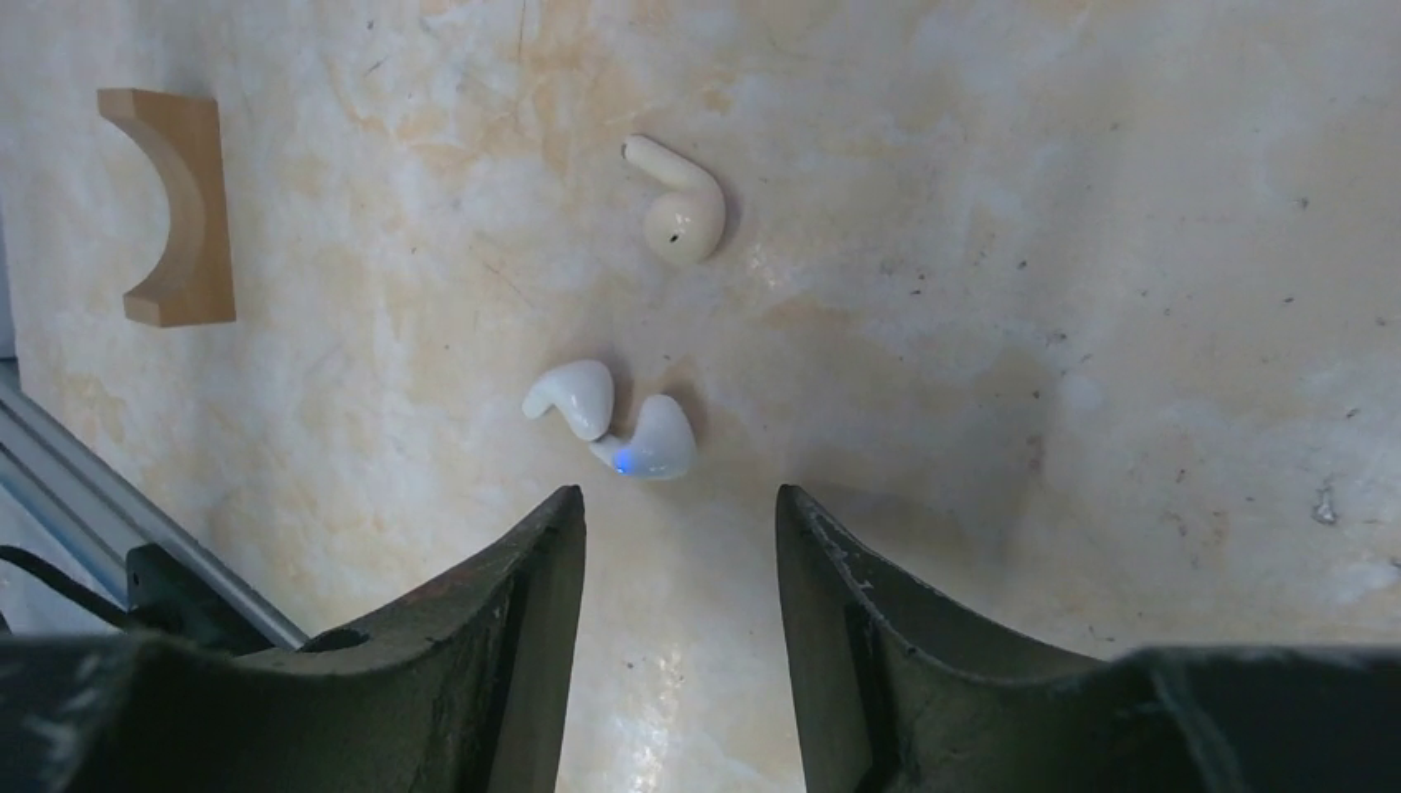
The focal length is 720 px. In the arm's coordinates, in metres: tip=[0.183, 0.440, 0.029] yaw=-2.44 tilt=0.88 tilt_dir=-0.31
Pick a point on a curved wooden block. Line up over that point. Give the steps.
Curved wooden block: at (182, 296)
Spot straight below the gripper: (717, 484)
Error right in the picture ≈ -0.201 m
Error up in the picture ≈ 0.040 m
Picture right, in the arm's axes = (cos(yaw), sin(yaw)) = (cos(-2.44), sin(-2.44)) = (-0.764, -0.645)
Picture up, in the arm's axes = (-sin(yaw), cos(yaw)) = (0.645, -0.764)
Move = error right · picture right + error up · picture up = -0.201 · (-0.764, -0.645) + 0.040 · (0.645, -0.764) = (0.179, 0.099) m
Goal = tip + move = (0.183, 0.440) + (0.179, 0.099) = (0.362, 0.539) m
Distance to move = √(0.179² + 0.099²) = 0.205 m
Lined up to begin with (within 0.02 m)? 0.205 ≥ 0.02, so no
